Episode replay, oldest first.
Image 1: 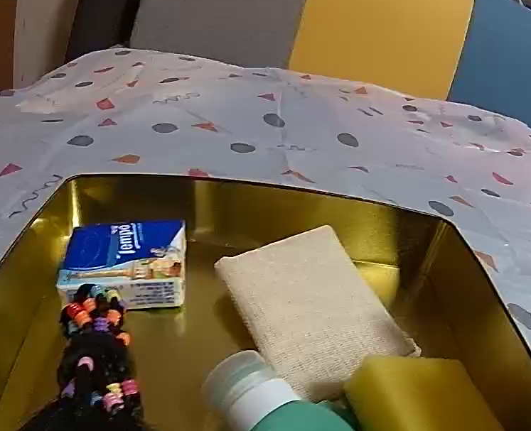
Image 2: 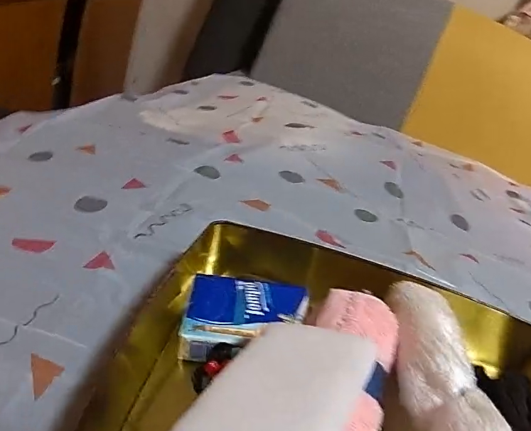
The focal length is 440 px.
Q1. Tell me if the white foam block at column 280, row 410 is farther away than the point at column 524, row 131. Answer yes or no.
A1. no

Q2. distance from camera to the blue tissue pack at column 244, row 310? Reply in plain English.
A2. Roughly 248 mm.

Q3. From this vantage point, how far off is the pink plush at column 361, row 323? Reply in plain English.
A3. That's 224 mm.

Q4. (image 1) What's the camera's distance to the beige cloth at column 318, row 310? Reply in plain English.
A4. Somewhere near 235 mm.

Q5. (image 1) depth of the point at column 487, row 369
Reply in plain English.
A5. Somewhere near 217 mm.

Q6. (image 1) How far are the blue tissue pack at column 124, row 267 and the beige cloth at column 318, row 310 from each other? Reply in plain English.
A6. Just about 111 mm.

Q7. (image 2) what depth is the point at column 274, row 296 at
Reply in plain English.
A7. The depth is 260 mm.

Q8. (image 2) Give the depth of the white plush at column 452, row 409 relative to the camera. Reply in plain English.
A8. That's 170 mm.

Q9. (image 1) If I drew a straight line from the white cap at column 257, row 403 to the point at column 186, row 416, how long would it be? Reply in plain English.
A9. My estimate is 48 mm.

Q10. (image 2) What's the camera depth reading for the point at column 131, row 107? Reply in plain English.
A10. Somewhere near 659 mm.

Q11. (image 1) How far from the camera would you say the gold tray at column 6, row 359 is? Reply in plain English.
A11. 191 mm, roughly.

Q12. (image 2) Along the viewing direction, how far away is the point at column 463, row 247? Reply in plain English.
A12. Looks like 498 mm.

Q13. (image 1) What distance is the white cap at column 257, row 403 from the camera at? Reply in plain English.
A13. Somewhere near 164 mm.

